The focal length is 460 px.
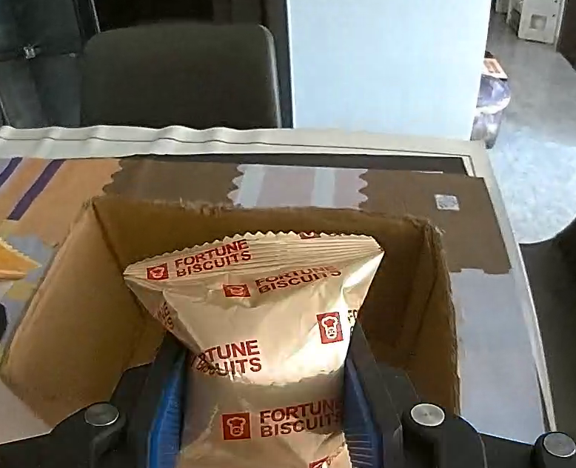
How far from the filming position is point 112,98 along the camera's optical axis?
29.62 inches

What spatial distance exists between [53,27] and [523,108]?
231.2 centimetres

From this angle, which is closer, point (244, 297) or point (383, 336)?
point (244, 297)

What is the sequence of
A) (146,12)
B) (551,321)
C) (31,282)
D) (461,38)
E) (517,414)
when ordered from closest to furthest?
(517,414), (31,282), (551,321), (461,38), (146,12)

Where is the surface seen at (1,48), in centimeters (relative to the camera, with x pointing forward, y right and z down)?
(159.0, -125.4, -80.1)

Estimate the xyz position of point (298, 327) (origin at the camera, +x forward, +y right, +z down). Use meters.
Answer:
(0.094, 0.002, 0.020)

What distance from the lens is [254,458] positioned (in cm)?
9.3

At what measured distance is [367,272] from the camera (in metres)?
0.106

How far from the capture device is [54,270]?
0.257 metres

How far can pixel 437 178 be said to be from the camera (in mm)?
550

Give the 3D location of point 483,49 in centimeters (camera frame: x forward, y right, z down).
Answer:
(121.7, 60.4, -55.0)

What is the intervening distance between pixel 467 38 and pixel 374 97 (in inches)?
14.06

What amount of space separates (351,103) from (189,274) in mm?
1397

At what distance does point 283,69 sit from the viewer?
53.65 inches

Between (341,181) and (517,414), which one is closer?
(517,414)

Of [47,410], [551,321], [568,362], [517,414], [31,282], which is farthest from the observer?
[551,321]

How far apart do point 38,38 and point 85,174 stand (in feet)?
4.596

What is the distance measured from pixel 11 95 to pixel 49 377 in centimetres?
197.5

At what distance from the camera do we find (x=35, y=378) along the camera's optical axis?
228mm

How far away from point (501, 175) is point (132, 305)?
1.757 metres

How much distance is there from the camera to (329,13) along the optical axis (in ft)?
3.996

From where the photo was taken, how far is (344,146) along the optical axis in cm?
61.0

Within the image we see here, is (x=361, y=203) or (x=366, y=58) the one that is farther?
(x=366, y=58)
